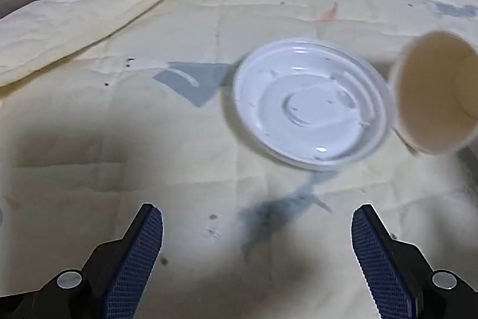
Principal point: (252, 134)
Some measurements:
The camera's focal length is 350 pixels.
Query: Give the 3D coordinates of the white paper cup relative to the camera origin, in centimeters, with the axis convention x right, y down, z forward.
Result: [11.2, -1.5, 18.1]
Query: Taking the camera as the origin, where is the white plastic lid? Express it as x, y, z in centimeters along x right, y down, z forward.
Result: [3.3, -0.9, 21.2]
